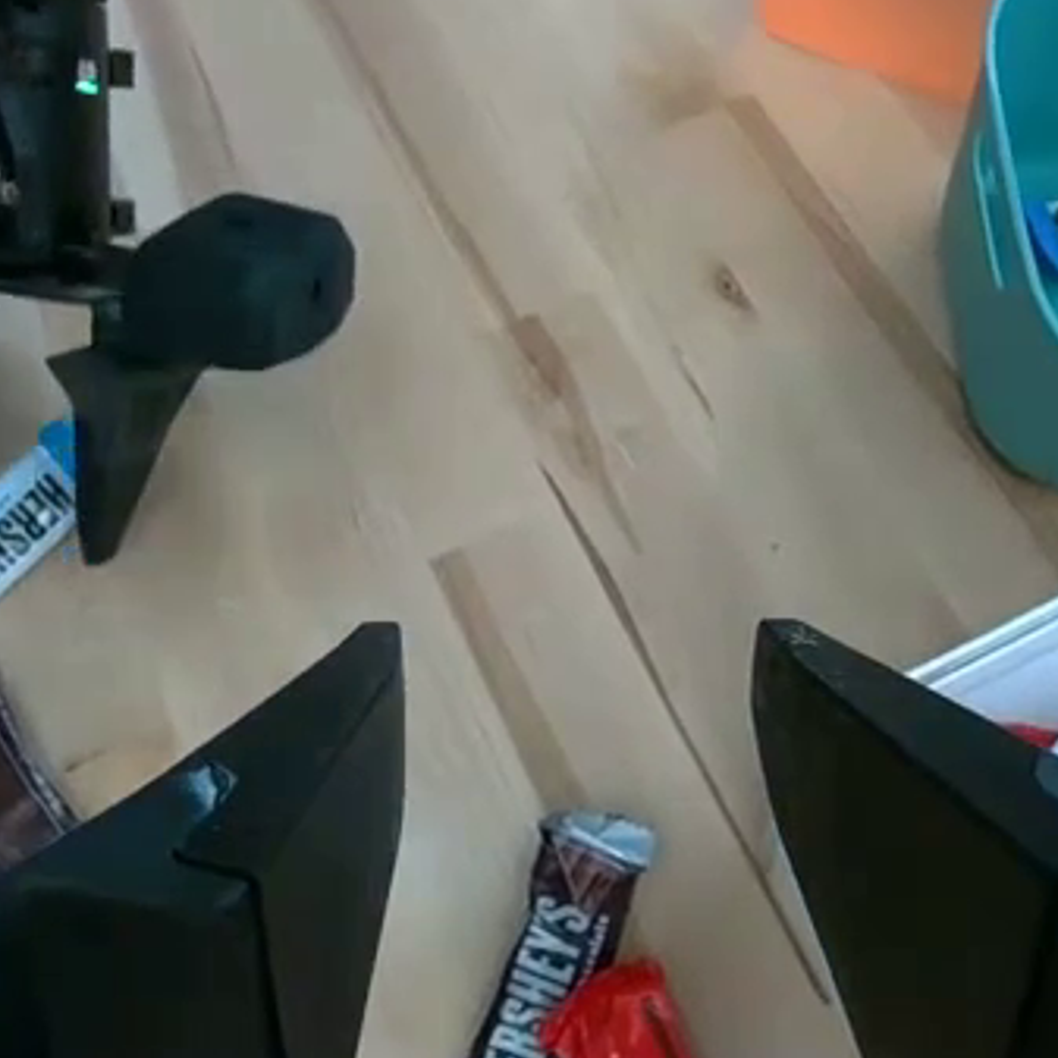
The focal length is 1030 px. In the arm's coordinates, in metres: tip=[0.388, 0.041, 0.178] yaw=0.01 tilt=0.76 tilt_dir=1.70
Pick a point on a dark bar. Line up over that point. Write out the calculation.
Dark bar: at (563, 915)
Going straight down, the gripper lands at: (626, 827)
Error right in the picture ≈ -0.016 m
Error up in the picture ≈ -0.022 m
Picture right, in the arm's axes = (cos(yaw), sin(yaw)) = (cos(0.01), sin(0.01)) = (1.000, 0.010)
Picture up, in the arm's axes = (-sin(yaw), cos(yaw)) = (-0.010, 1.000)
Move = error right · picture right + error up · picture up = -0.016 · (1.000, 0.010) + (-0.022) · (-0.010, 1.000) = (-0.016, -0.022) m
Target = tip + move = (0.388, 0.041) + (-0.016, -0.022) = (0.372, 0.019) m
Length of the move = √((-0.016)² + (-0.022)²) = 0.027 m
Lined up to begin with (within 0.02 m)? 0.027 ≥ 0.02, so no
